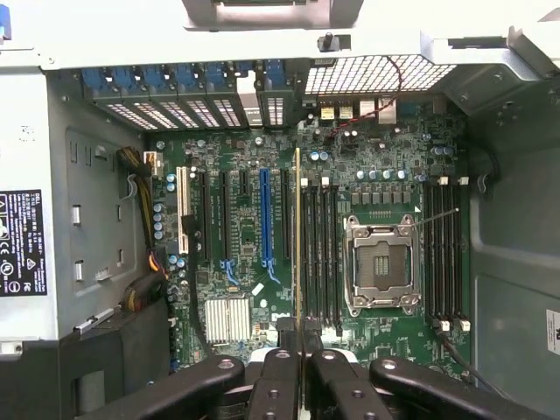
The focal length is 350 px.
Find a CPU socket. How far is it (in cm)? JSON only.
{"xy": [381, 260], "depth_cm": 35.1}
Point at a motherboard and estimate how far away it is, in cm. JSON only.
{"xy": [370, 192], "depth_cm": 35.1}
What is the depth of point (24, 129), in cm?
20.7
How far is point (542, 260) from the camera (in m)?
0.26
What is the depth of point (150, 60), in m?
0.20
